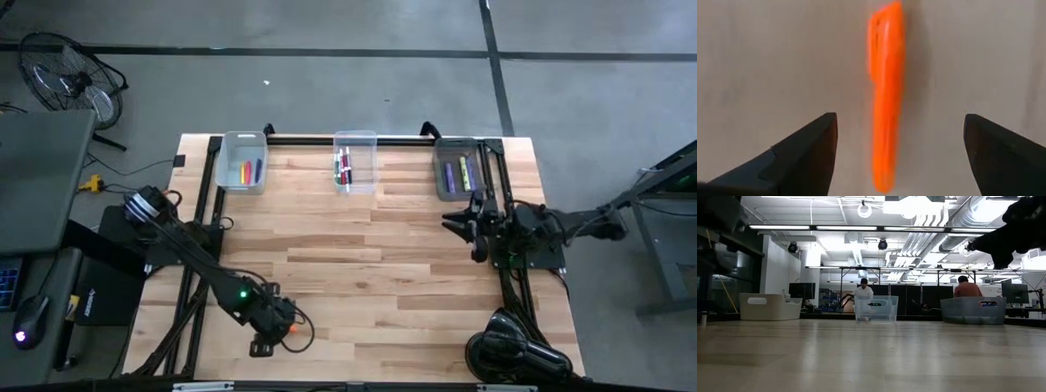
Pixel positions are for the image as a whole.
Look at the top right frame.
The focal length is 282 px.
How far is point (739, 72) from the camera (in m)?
0.121
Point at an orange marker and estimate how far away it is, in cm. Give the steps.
Location: (885, 93)
Opposite edges: (886, 4), (886, 193)
Span in the image = 193 − 4 = 189 px
True span ≈ 9.1 cm
Depth = focal length × true span ÷ span in the image = 282 × 9.1 ÷ 189 = 13.6 cm
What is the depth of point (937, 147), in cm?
14.9
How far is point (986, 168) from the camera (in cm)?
8.9
